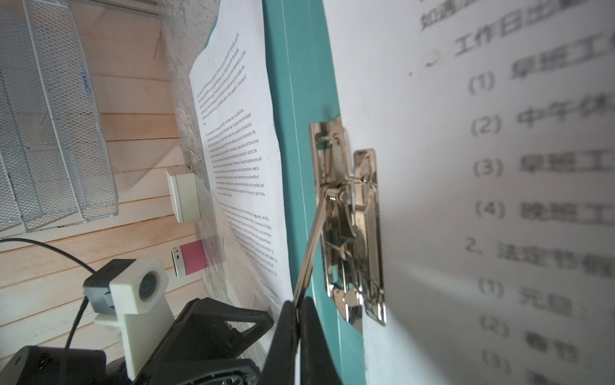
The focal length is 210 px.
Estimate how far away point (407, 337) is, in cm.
8.2
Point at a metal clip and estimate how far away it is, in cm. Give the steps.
Location: (347, 186)
Endpoints: (339, 116), (361, 330)
Apparent size = √((361 − 339)² + (330 − 116)²) = 215 px
True size ≈ 9.4 cm
Depth = focal length × true size ÷ apparent size = 210 × 9.4 ÷ 215 = 9.2 cm
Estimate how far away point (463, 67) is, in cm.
5.6
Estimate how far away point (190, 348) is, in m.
0.191
